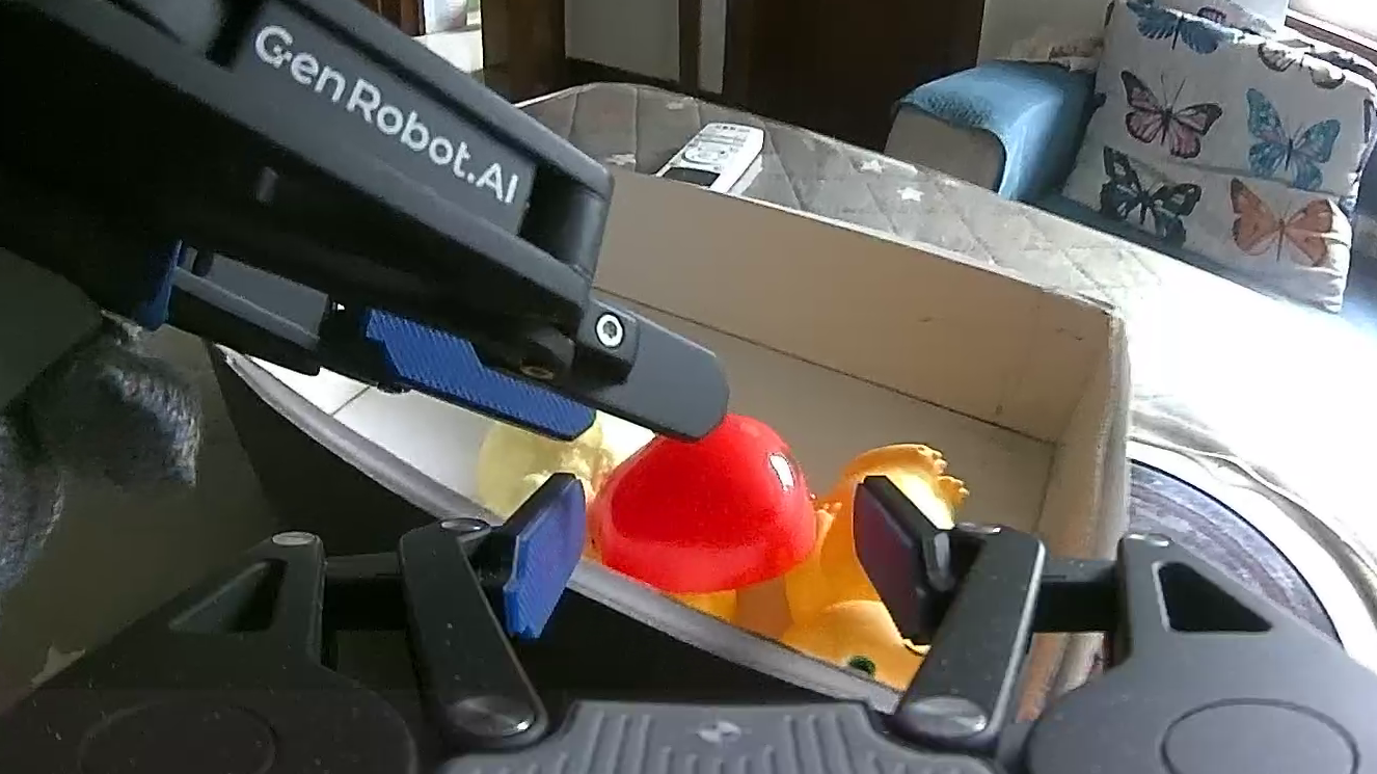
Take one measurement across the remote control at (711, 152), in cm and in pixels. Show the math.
Physical size ≈ 5.8 cm
Endpoints: (684, 145), (760, 166)
Size in pixels = sqrt((760 - 684)^2 + (166 - 145)^2) = 79 px
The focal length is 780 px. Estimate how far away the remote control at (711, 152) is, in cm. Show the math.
Depth = focal length * physical size / size in pixels = 780 * 5.8 / 79 = 57.3 cm
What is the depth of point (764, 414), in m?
0.315
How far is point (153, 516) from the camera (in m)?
0.240
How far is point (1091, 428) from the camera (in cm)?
23.4
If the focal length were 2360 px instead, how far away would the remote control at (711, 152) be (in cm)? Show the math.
Depth = focal length * physical size / size in pixels = 2360 * 5.8 / 79 = 173.3 cm
